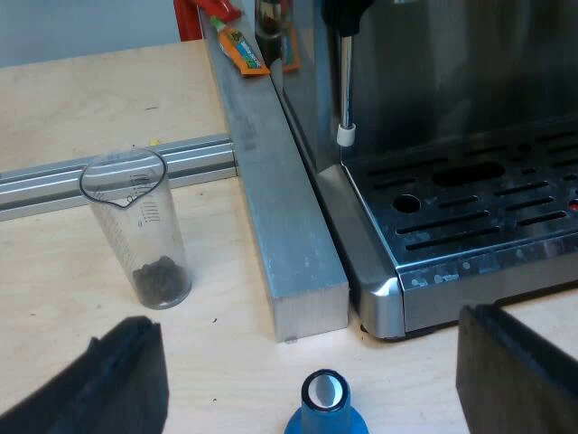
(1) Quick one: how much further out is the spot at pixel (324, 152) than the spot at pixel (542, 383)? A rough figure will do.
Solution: ~33 cm
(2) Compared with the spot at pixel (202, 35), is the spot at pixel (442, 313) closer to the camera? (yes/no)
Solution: Yes
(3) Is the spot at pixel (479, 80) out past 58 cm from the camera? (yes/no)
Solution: No
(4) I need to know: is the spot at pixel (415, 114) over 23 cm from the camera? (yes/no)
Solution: Yes
